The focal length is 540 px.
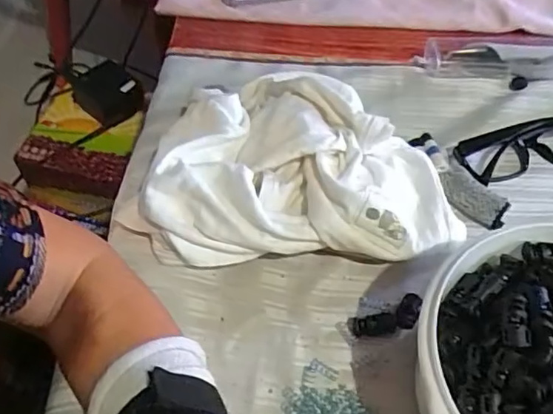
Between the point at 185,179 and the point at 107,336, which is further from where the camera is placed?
the point at 185,179

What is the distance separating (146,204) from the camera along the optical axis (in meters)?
0.36

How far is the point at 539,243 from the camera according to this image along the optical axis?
1.052 ft

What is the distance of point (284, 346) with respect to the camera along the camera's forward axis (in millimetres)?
348

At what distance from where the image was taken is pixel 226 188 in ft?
1.17

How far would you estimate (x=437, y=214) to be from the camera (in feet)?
1.25

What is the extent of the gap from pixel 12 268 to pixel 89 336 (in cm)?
5.2

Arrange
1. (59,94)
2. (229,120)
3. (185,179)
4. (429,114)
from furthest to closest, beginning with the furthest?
(59,94), (429,114), (229,120), (185,179)

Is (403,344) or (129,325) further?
(403,344)

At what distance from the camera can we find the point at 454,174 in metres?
0.42

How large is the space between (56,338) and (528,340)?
248mm

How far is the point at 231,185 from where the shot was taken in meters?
0.36

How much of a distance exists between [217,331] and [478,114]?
29.3cm

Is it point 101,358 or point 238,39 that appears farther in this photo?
point 238,39

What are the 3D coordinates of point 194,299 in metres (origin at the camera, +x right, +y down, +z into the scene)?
(-0.055, 0.061, 0.362)

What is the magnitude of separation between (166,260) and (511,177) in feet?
0.92

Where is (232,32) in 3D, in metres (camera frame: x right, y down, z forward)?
(-0.048, -0.192, 0.597)

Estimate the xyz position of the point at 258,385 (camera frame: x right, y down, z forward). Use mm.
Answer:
(-11, 110, 333)

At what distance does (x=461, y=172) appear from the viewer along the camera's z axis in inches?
16.70

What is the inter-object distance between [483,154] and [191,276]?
10.18 inches

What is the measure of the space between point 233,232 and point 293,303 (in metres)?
0.06

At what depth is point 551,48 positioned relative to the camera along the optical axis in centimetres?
50.7

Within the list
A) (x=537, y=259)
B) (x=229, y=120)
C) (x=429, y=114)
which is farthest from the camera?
(x=429, y=114)
